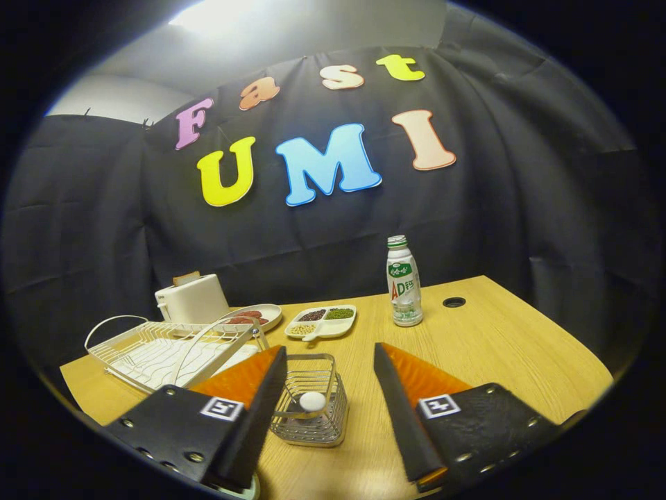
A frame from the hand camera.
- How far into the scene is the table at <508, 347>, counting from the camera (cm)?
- 23.4 cm
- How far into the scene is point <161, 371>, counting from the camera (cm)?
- 29.1 cm
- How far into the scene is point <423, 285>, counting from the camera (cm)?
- 73.4 cm
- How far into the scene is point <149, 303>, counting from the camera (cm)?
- 80.5 cm
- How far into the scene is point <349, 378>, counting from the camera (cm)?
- 27.8 cm
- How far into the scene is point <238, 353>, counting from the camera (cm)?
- 37.3 cm
